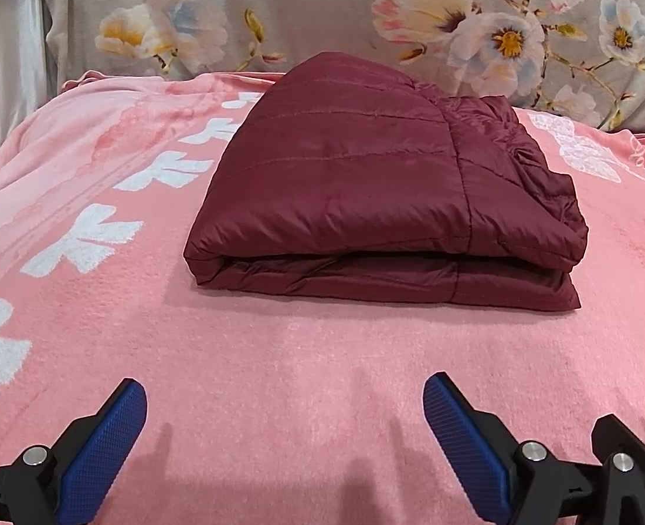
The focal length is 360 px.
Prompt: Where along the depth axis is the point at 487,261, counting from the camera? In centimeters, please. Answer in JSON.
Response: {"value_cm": 19.0}

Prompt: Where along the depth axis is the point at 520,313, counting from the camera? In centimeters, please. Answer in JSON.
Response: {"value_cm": 19.5}

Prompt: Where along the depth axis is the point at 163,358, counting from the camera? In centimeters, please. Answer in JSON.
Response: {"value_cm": 17.1}

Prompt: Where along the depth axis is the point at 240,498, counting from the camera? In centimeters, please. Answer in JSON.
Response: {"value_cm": 11.5}

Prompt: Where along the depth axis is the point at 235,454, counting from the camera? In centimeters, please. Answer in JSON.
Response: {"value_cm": 13.2}

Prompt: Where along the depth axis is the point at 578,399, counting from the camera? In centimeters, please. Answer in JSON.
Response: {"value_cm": 14.4}

